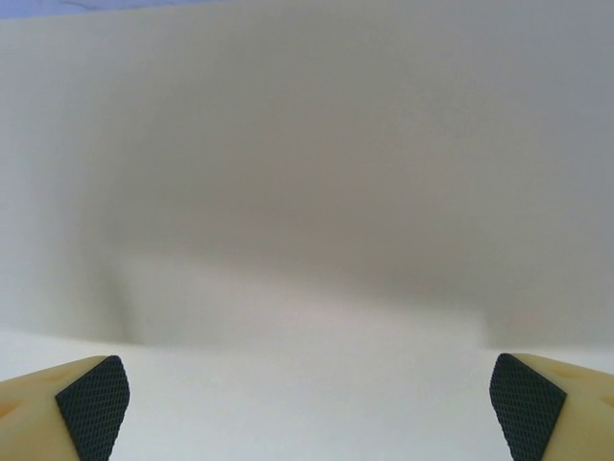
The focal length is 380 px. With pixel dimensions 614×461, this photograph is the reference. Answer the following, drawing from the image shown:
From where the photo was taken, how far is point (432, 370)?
104 mm

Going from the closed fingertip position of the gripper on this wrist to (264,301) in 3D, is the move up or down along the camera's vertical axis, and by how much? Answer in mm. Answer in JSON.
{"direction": "up", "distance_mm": 17}

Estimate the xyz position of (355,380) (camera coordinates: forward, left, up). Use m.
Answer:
(0.106, -0.015, -0.042)

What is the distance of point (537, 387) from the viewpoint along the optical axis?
75 mm

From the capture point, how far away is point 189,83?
8.0 centimetres

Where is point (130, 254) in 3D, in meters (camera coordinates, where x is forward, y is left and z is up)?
(0.094, 0.043, -0.006)

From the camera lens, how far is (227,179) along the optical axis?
87 millimetres

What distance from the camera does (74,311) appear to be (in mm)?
101

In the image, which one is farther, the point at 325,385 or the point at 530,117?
the point at 325,385

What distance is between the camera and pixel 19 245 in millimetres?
94

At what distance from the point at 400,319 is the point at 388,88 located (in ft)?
0.187

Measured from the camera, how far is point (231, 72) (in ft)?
0.260

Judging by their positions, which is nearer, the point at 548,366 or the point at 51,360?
the point at 548,366

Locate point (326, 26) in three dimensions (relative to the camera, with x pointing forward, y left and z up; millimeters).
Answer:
(76, -5, 42)

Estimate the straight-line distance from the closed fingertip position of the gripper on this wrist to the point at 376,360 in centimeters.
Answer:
2.2

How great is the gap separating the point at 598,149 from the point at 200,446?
0.133 m

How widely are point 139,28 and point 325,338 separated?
85mm

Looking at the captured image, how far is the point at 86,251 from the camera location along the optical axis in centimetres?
9.5

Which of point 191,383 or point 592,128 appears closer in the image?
point 592,128

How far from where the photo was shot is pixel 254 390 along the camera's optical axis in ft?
0.355

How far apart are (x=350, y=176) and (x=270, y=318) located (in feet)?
0.140

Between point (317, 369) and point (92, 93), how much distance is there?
8.8 cm

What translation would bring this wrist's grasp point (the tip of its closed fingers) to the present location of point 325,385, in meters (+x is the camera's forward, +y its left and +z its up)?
(0.014, -0.005, -0.009)

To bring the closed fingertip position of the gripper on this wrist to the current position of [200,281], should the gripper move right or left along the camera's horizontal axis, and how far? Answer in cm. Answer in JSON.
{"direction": "left", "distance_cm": 2.8}

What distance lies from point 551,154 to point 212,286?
0.086 m
